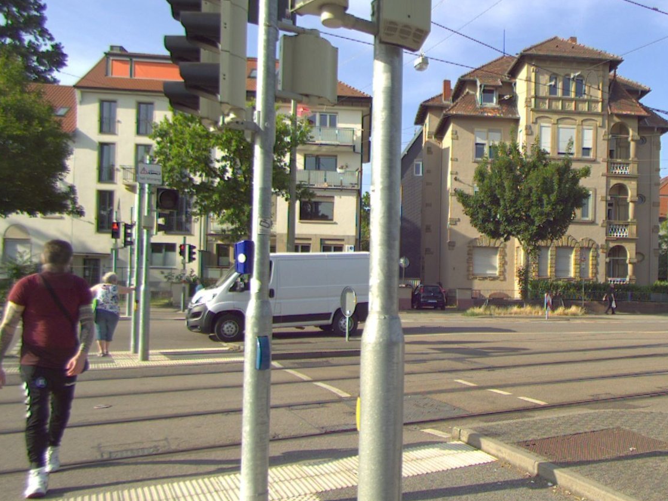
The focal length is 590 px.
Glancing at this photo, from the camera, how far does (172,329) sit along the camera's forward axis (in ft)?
54.2

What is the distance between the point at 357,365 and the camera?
31.9ft

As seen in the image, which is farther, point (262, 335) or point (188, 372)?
point (188, 372)

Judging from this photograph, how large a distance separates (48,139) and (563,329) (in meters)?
24.1

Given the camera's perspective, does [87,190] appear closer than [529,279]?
No

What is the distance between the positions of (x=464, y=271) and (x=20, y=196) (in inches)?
976

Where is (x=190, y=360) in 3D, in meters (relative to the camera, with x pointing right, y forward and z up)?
(-2.35, 10.33, -1.79)

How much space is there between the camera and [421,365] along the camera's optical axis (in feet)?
32.0

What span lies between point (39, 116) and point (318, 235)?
50.2 feet

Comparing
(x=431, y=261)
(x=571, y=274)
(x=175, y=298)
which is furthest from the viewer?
(x=431, y=261)

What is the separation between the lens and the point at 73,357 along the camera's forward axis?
4677mm

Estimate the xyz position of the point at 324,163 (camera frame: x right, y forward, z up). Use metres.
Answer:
(-0.59, 45.77, 6.29)

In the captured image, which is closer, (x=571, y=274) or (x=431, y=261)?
(x=571, y=274)

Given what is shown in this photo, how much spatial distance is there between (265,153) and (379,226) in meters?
1.79

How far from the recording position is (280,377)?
28.7ft

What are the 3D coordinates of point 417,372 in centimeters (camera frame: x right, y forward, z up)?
(130, 899, -182)

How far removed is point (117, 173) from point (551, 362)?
1385 inches

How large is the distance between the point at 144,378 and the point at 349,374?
2858 millimetres

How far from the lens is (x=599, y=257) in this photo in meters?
36.4

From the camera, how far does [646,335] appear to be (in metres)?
14.9

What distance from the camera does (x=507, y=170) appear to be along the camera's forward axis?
92.5 feet

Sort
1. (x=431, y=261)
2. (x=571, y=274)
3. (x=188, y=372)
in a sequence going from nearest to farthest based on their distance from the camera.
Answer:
(x=188, y=372), (x=571, y=274), (x=431, y=261)

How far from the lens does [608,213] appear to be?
1519 inches
